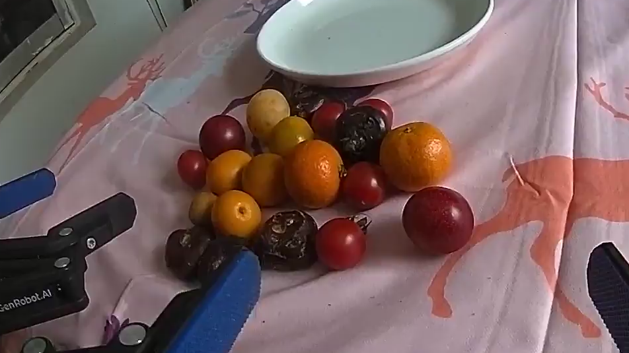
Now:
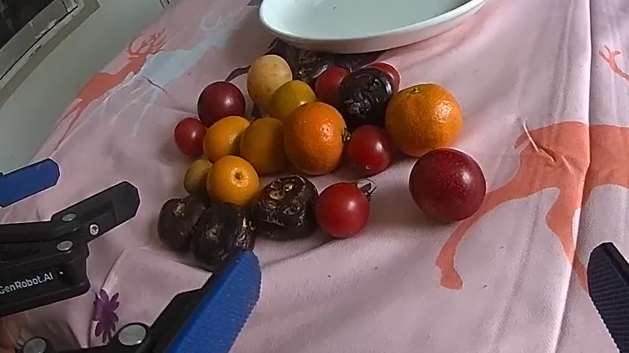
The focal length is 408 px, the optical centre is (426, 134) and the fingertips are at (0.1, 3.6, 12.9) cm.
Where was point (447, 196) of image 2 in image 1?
[437, 231]
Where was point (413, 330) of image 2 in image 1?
out of view
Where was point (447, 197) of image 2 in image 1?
[438, 232]
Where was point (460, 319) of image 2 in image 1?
[450, 344]
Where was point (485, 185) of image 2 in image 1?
[474, 219]
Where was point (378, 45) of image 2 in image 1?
[372, 79]
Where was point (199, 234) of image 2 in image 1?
[205, 265]
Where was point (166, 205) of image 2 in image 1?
[172, 236]
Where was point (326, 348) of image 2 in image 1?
out of view
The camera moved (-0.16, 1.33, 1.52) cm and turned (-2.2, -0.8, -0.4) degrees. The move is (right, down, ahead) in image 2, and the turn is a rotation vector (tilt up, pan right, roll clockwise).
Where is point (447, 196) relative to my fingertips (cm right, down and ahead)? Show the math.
In image 1: (437, 231)
Lens distortion: too large to triangulate
Depth by eye ~ 20.1 cm
Right of the camera = (x - centre x) * depth / focal length = (447 - 426) * 20.1 / 408 = 1.0 cm
Down from the camera = (y - centre y) * depth / focal length = (196 - 134) * 20.1 / 408 = 3.1 cm
Offset = (right, down, depth) - fingertips = (1.0, 3.1, 20.1) - (0.1, 3.6, 12.9) = (0.9, -0.5, 7.2) cm
Between the fingers? no
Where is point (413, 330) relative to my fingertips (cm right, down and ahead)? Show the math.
In image 1: out of view, so can't triangulate
Depth by eye ~ 16.4 cm
Right of the camera ~ -0.6 cm
Down from the camera ~ 8.6 cm
Offset = (right, down, depth) - fingertips = (-0.6, 8.6, 16.4) - (0.1, 3.6, 12.9) = (-0.7, 5.0, 3.5) cm
Between the fingers? no
